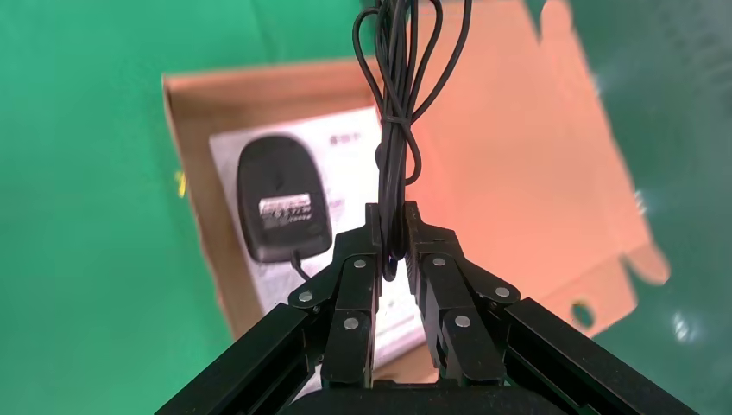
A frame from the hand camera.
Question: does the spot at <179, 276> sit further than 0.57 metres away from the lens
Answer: no

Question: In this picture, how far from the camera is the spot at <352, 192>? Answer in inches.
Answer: 13.1 inches

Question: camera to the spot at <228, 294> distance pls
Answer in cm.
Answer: 26.7 centimetres

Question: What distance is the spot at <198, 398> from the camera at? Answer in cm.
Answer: 7.1 centimetres

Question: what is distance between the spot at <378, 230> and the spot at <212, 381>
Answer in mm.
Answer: 77 millimetres

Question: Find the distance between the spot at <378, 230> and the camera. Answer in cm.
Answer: 13.7 centimetres

